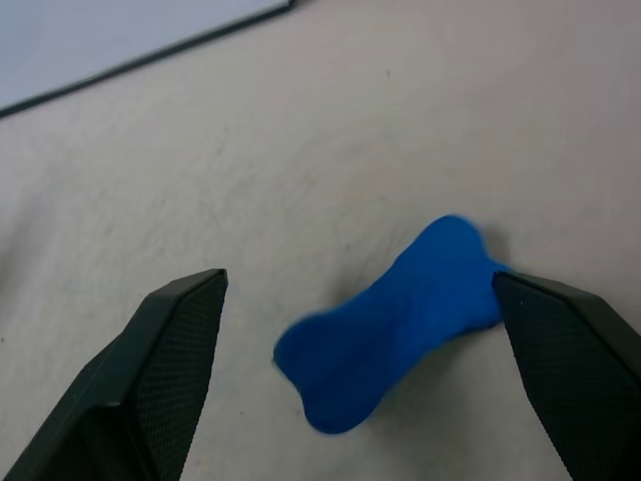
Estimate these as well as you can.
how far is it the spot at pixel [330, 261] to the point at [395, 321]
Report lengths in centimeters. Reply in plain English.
A straight line from the spot at pixel [330, 261] to the point at [395, 321] would be 3.4cm long.

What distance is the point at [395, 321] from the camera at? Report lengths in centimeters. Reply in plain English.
Relative to the camera, the point at [395, 321] sits at a depth of 12.2cm.

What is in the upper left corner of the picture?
A pale, flat panel with a dark edge

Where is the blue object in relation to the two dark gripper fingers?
It lies between the two dark gripper fingers, close to the right one.

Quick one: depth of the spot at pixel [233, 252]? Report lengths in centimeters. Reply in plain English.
Relative to the camera, the spot at pixel [233, 252] sits at a depth of 15.8cm.

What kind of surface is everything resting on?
It is a plain, pale greyish-beige surface with a few small dark specks.

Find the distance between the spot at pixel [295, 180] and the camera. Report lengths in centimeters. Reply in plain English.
The distance between the lens and the spot at pixel [295, 180] is 16.6cm.

